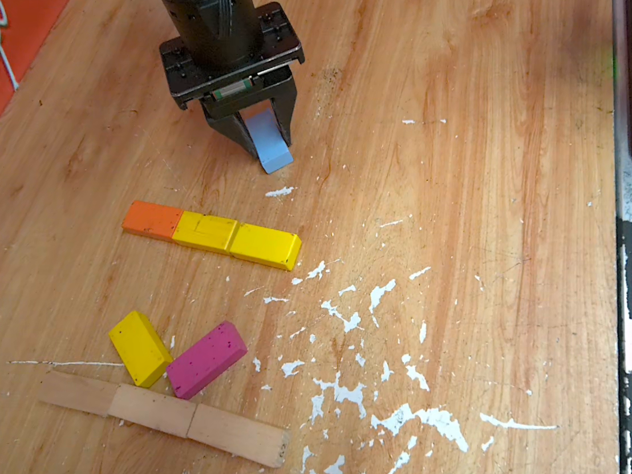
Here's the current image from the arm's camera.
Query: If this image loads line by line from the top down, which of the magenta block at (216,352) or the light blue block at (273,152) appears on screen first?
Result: the light blue block
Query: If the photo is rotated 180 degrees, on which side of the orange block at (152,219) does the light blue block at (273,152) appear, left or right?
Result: left
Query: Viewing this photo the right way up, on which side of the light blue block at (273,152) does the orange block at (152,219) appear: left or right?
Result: left
